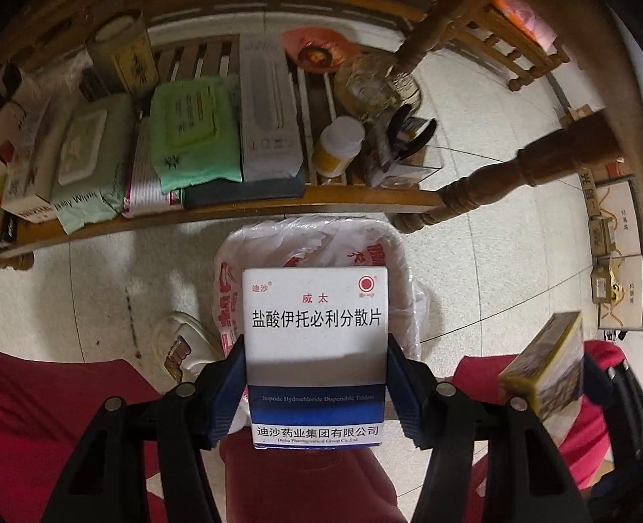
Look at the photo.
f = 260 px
* **closer one (the spot at x=299, y=230, the spot at x=455, y=211):** the spot at x=299, y=230
* **nearer to lens (the spot at x=107, y=261 / the spot at x=513, y=218):** the spot at x=107, y=261
* **the spot at x=233, y=236 observed depth:** 10.0 inches
* **the spot at x=266, y=378 depth:** 3.9 inches
* **camera-to-spot at x=283, y=346 distance:** 3.9 inches
* **the spot at x=107, y=261 to the spot at x=455, y=211 straight line:** 26.0 inches
